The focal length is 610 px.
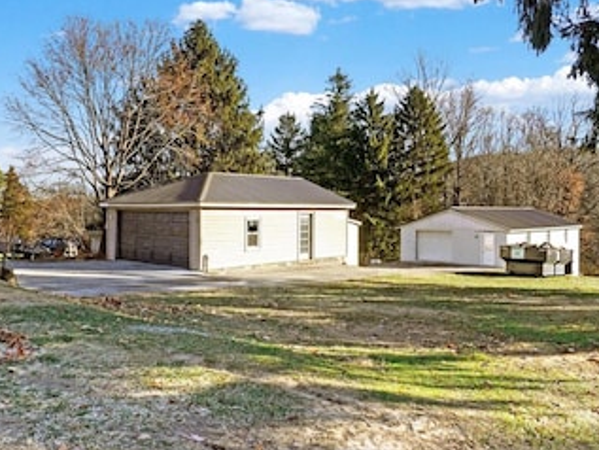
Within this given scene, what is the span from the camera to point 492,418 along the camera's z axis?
15.2 feet

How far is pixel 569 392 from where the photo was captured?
5.73 m

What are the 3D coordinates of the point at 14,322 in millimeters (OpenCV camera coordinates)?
(-3203, 1085, 6669)

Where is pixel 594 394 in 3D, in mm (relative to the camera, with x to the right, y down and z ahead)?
(2630, 1511, 5700)

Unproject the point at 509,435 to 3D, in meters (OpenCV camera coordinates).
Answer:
(1.41, 1.42, 4.27)

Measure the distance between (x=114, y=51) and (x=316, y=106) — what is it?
45.3 ft

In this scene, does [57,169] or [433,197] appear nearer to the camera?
[57,169]

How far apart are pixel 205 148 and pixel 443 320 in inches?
908

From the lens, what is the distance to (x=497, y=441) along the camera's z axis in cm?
414

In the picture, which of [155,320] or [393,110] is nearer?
[155,320]

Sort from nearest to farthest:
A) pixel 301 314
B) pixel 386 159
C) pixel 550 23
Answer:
1. pixel 550 23
2. pixel 301 314
3. pixel 386 159

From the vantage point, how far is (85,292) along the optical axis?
1407 centimetres

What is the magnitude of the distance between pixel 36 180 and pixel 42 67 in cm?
516

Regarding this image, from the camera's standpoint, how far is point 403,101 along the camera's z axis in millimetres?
32909

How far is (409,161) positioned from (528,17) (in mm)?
26293

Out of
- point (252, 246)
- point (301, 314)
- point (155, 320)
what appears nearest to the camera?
point (155, 320)

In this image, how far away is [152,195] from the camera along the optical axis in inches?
903

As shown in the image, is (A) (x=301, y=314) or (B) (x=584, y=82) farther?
(A) (x=301, y=314)

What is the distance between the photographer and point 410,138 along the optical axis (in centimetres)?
3271

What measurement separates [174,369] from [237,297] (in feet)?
28.8

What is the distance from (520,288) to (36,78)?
21822 millimetres

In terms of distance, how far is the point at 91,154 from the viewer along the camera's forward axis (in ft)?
90.2

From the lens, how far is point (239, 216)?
21639mm
